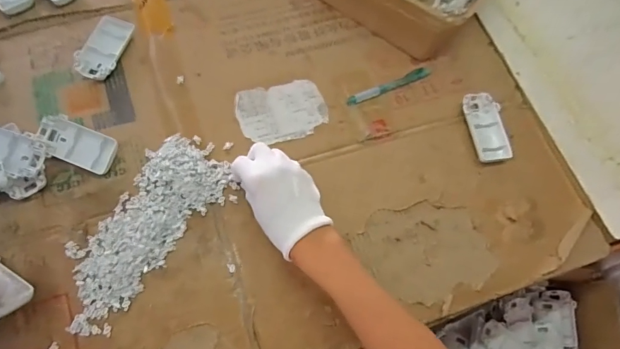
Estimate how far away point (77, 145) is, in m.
0.47
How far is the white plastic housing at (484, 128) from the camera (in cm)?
52.4
